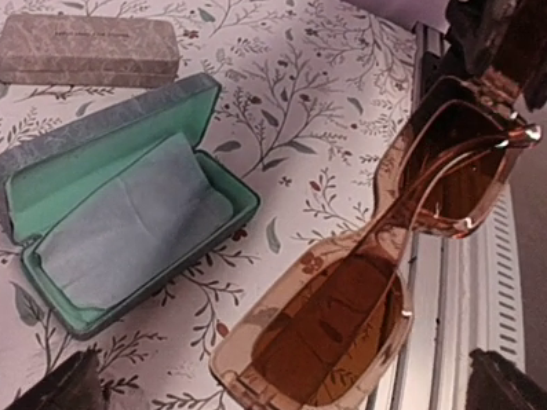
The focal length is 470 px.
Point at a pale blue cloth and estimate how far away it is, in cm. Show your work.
Location: (142, 220)
Edges: (102, 187), (166, 273)
Span in the image = √((166 - 102)² + (273 - 187)²) = 107 px
Physical span ≈ 6.8 cm
Distance from the camera = focal length · physical span / span in the image = 470 · 6.8 / 107 = 29.9 cm
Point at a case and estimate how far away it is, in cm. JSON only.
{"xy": [50, 172], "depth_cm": 22.8}
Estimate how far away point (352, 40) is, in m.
0.60
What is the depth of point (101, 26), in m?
0.39
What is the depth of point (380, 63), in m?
0.58
